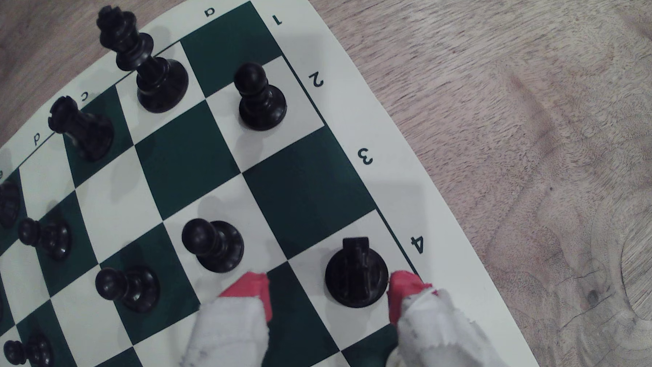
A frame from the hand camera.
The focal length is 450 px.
**Camera distance of the spot at (112, 180)?
A) 17.3 centimetres
B) 27.3 centimetres**
A

**Can you measure the spot at (589, 217) to the spot at (112, 180)?
A) 20.1 centimetres
B) 10.8 centimetres
C) 5.8 centimetres**
A

**From this vantage point, how far off is the spot at (285, 19)?
A) 18.6 centimetres
B) 4.3 centimetres
C) 11.4 centimetres
D) 7.0 centimetres**
A

**Tell me which of the spot at (127, 203) and the spot at (533, 316) is more distant from the lens.
A) the spot at (127, 203)
B) the spot at (533, 316)**
A

**distance the spot at (356, 217) and the spot at (127, 203)
A) 15.6 centimetres
B) 9.4 centimetres
C) 43.1 centimetres
D) 25.9 centimetres**
B

**What's the camera depth reading for the spot at (468, 32)?
A) 9.1 centimetres
B) 35.8 centimetres
C) 18.0 centimetres**
C

